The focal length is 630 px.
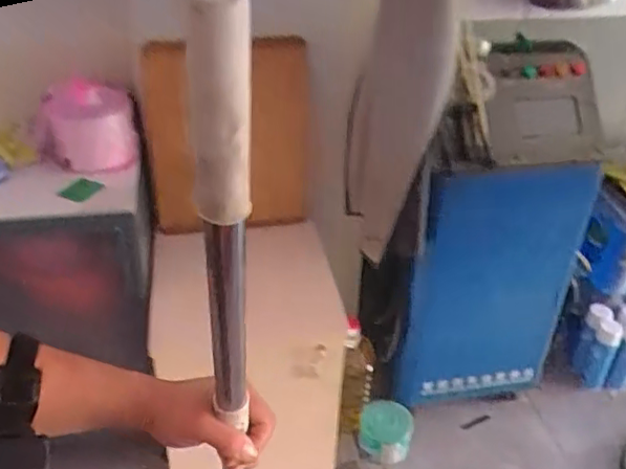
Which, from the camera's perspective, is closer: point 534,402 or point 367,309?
point 367,309

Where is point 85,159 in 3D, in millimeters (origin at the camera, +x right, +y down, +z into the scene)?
(-462, -152, 1272)

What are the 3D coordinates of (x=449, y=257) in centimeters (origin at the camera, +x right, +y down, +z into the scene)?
(30.8, 5.1, 143.2)

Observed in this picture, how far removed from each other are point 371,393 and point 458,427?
0.801 ft

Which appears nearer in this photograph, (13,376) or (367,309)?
(13,376)

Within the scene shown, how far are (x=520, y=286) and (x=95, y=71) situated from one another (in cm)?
105.5

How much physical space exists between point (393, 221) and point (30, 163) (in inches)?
29.86

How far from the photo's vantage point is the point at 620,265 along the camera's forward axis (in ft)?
5.55

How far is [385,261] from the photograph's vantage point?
56.49 inches

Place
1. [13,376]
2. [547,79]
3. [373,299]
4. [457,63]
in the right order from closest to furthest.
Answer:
[13,376] < [457,63] < [547,79] < [373,299]

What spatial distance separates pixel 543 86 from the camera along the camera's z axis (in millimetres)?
1357

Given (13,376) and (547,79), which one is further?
(547,79)

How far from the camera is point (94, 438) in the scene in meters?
1.55

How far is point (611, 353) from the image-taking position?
5.456ft

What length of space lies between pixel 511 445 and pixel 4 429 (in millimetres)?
1380

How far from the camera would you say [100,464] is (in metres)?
1.53

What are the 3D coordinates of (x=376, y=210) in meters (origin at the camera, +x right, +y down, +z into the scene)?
(0.136, -0.050, 1.340)

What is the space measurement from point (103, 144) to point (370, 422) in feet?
2.83

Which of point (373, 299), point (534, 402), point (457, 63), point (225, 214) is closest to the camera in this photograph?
point (225, 214)

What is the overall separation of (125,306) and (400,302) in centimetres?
62.4

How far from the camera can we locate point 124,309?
1.28 metres

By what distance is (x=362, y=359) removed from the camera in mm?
1533

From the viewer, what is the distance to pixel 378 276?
4.825 ft
